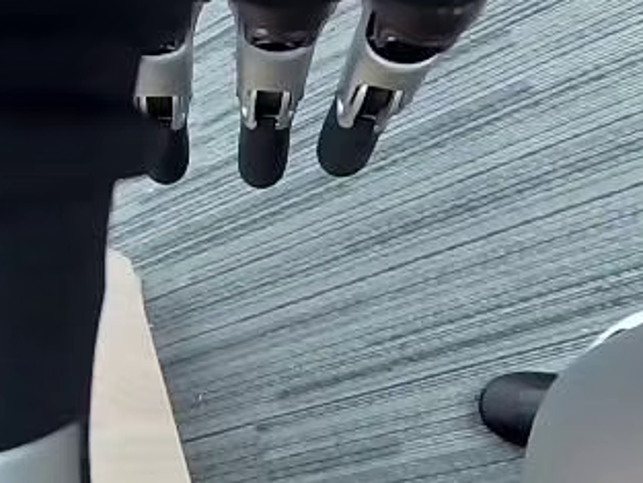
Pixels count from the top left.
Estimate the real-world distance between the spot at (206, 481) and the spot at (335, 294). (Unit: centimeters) 24.8 cm
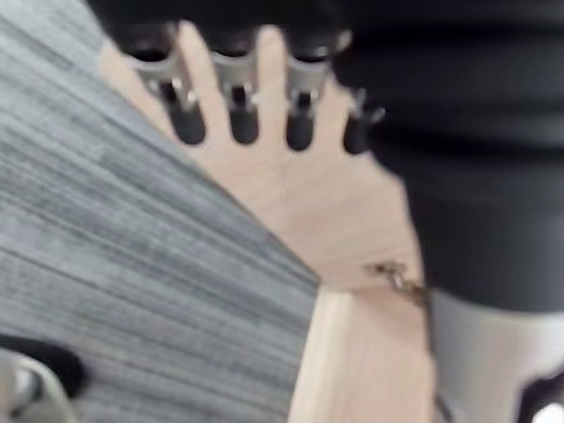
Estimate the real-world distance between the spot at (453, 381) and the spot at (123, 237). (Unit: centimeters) 43.8 cm
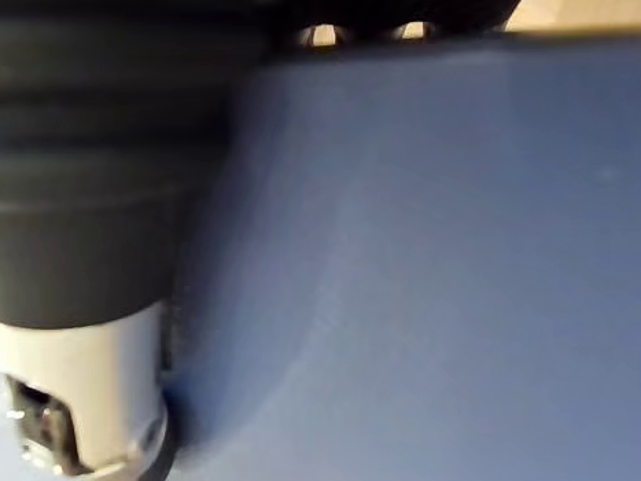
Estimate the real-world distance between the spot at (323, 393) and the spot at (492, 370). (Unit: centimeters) 3.2 cm
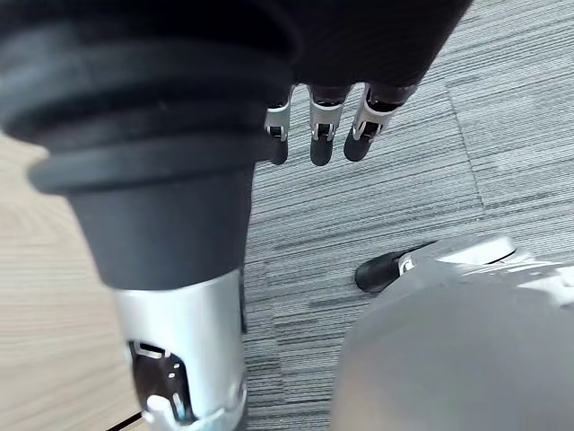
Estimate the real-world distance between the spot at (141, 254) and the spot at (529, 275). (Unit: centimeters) 22.2 cm
